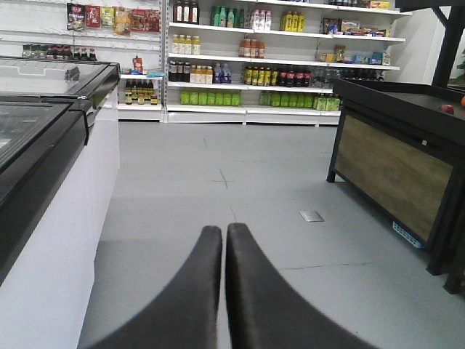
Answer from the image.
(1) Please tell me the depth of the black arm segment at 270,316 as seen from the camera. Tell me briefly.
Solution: Roughly 0.07 meters from the viewpoint.
